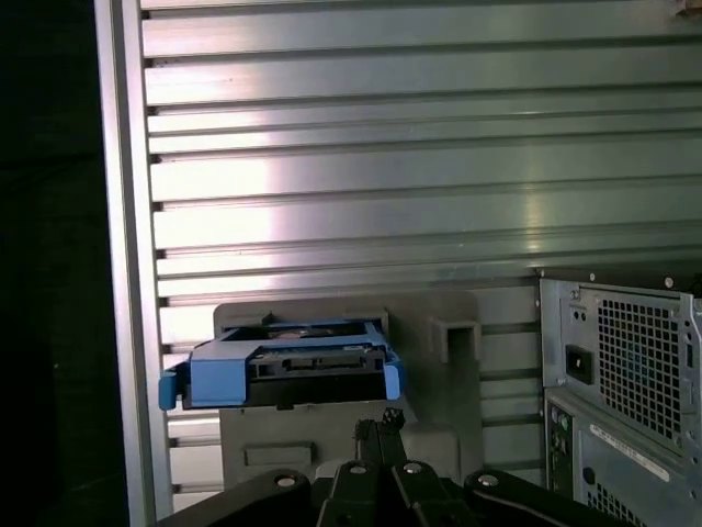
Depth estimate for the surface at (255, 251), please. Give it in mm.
363 millimetres.

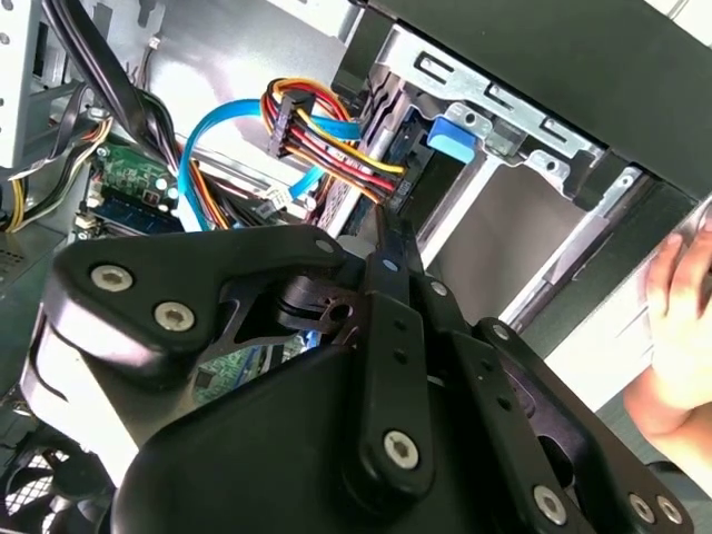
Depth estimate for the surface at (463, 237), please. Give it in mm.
301 millimetres.

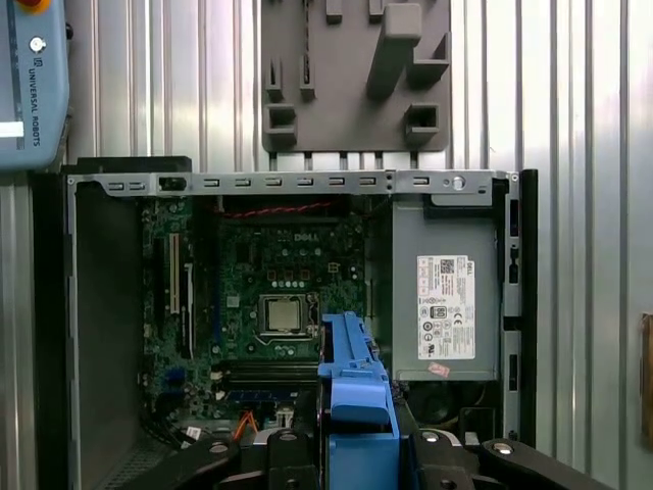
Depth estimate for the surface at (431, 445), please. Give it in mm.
108 millimetres.

